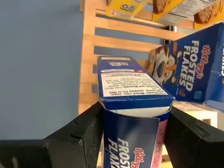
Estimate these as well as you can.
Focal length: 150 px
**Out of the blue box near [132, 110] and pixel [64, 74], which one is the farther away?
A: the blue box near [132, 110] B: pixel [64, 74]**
B

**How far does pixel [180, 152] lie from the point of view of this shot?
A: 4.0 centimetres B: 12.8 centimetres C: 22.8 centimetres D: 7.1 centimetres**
D

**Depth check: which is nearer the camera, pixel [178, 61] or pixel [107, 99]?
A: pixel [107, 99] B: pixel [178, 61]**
A

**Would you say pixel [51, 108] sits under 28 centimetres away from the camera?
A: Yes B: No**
B

